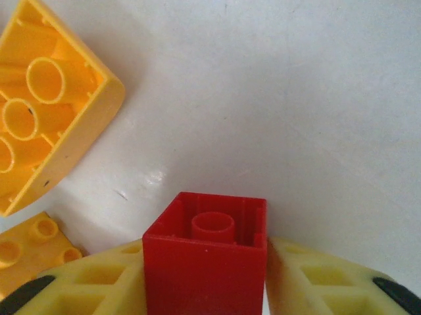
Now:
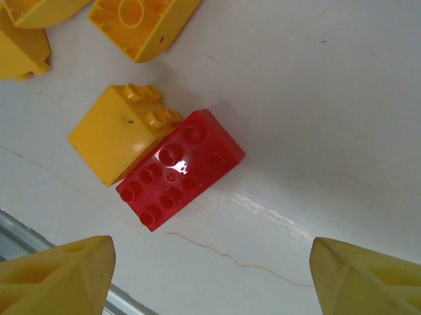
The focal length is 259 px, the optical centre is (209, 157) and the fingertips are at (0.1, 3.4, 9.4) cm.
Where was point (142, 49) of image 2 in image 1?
[16, 201]
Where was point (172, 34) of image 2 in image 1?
[63, 172]
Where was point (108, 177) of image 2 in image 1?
out of view
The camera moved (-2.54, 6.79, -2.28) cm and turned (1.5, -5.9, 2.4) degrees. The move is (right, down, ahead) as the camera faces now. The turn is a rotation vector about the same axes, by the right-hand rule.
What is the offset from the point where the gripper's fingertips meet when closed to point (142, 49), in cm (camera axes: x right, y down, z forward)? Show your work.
In image 1: (16, 201)
Lens distortion: small
Without the rotation = (16, 201) rotated by (-1.5, 5.9, -2.4) degrees = (56, 212)
Shift in y = 212 - 49 = 163 px
Pixels from centre = 212 - 157 = 55 px
Depth = (focal length * move down - pixels from centre * move ahead) / shift = (259 * 6.79 - 55 * (-2.28)) / 163 = (1758.61 - (-125.4)) / 163 = 1884.01 / 163 = 11.6 cm
Right of the camera = (x - centre x) * depth / focal length = (142 - 209) * 11.6 / 259 = -3.0 cm
Down from the camera = (y - centre y) * depth / focal length = (49 - 157) * 11.6 / 259 = -4.8 cm
From the fingertips = (right, down, depth) - fingertips = (-3.0, -4.8, 11.6) - (0.1, 3.4, 9.4) = (-3.1, -8.2, 2.2) cm
Between the fingers? no
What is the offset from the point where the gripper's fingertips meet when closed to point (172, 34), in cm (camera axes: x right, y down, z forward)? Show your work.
In image 1: (63, 172)
Lens distortion: small
Without the rotation = (63, 172) rotated by (-1.5, 5.9, -2.4) degrees = (97, 183)
Shift in y = 183 - 34 = 149 px
Pixels from centre = 183 - 157 = 26 px
Depth = (focal length * move down - pixels from centre * move ahead) / shift = (259 * 6.79 - 26 * (-2.28)) / 149 = (1758.61 - (-59.28)) / 149 = 1817.89 / 149 = 12.2 cm
Right of the camera = (x - centre x) * depth / focal length = (172 - 209) * 12.2 / 259 = -1.7 cm
Down from the camera = (y - centre y) * depth / focal length = (34 - 157) * 12.2 / 259 = -5.8 cm
From the fingertips = (right, down, depth) - fingertips = (-1.7, -5.8, 12.2) - (0.1, 3.4, 9.4) = (-1.8, -9.2, 2.8) cm
Between the fingers? no
